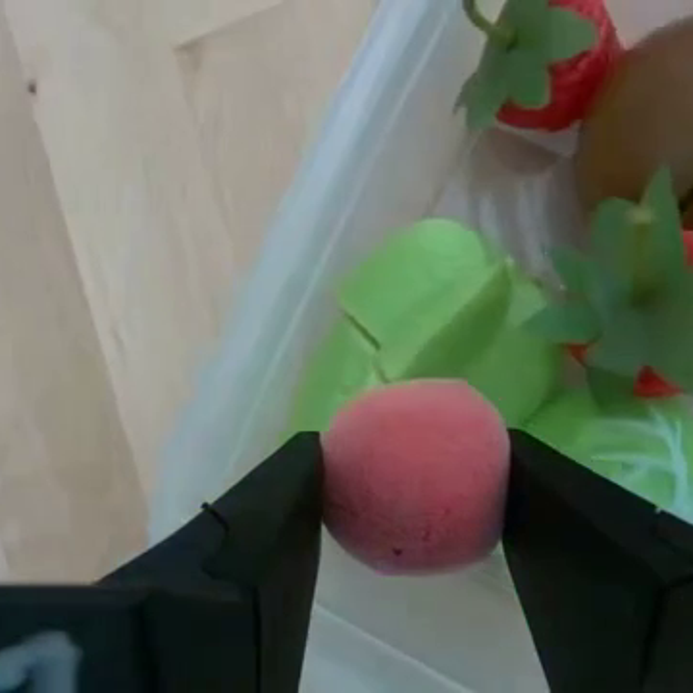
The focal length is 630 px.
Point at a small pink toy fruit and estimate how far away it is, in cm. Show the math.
Pixel: (414, 439)
Endpoints: (415, 382), (415, 572)
Apparent span = 572 − 382 = 190 px
Physical span ≈ 2.9 cm
Depth = focal length × physical span ÷ apparent span = 630 × 2.9 ÷ 190 = 9.6 cm
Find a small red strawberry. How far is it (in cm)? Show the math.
Pixel: (551, 37)
Endpoints: (478, 65), (611, 65)
Apparent span = 611 − 478 = 133 px
Physical span ≈ 2.9 cm
Depth = focal length × physical span ÷ apparent span = 630 × 2.9 ÷ 133 = 13.7 cm
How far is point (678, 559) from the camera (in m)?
0.062
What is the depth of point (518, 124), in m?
0.147
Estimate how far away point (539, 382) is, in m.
0.119
